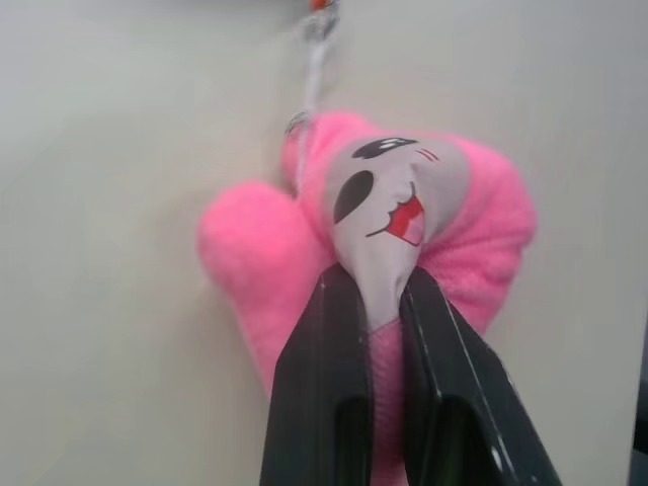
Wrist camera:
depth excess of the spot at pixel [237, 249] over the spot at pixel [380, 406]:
2.6 cm
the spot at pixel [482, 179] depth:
9.8 cm
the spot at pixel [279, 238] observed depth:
9.7 cm
